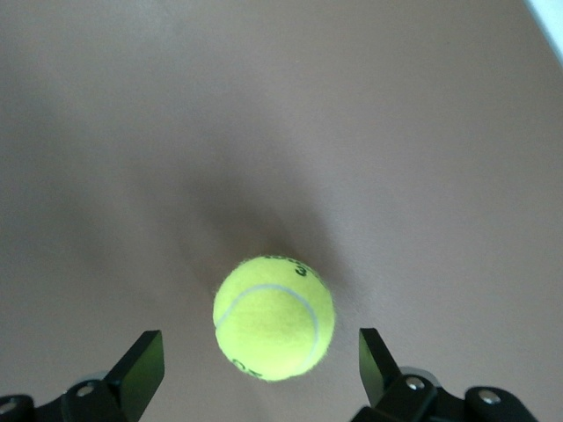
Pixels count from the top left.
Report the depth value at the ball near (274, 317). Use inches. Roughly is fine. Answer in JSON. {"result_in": 6}
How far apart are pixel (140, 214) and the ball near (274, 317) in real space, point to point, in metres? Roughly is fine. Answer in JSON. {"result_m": 0.12}
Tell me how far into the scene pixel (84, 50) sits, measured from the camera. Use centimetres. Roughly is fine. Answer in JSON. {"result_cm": 22}
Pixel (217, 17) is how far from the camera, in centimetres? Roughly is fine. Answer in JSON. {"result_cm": 22}
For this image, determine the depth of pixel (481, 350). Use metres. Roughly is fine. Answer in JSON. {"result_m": 0.22}
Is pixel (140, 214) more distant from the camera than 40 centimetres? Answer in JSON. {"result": false}
